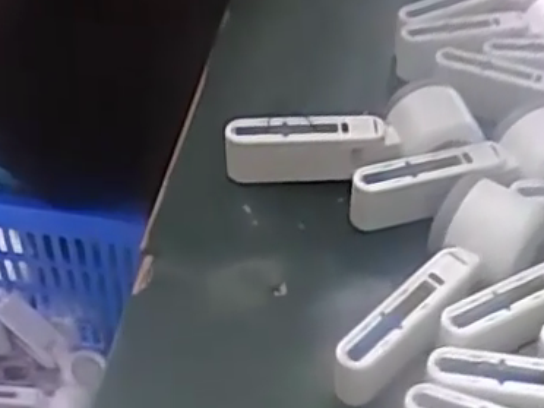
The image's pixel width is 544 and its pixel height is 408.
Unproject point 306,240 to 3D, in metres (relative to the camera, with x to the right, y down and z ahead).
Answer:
(0.022, 0.023, 0.525)

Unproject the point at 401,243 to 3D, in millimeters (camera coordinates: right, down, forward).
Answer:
(83, 25, 524)

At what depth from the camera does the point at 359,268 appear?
1.672ft

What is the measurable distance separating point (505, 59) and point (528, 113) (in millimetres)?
74

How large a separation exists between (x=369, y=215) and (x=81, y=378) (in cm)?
57.7

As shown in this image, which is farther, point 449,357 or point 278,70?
point 278,70

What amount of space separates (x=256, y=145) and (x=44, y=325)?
0.60m

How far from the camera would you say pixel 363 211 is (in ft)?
1.70

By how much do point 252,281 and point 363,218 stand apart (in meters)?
0.08

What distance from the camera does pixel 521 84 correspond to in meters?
0.56

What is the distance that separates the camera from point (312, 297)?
0.49 metres

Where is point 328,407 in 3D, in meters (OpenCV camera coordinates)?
(0.030, 0.109, 0.439)

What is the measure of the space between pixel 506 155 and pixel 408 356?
0.16 metres

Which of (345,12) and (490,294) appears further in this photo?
(345,12)

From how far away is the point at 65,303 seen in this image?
103.7 cm

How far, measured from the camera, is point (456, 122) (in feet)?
1.71

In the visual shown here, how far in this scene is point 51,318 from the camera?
104.1cm

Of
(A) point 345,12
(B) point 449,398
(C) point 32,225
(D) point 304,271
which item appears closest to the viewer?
(B) point 449,398

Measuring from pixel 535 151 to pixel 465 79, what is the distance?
8.1 cm

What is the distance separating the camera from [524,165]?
1.735 feet

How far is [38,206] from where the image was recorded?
0.91 meters

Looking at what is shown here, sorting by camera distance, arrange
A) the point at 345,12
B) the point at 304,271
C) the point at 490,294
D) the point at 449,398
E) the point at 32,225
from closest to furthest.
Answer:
the point at 449,398 → the point at 490,294 → the point at 304,271 → the point at 345,12 → the point at 32,225

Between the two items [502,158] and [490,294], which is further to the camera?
[502,158]
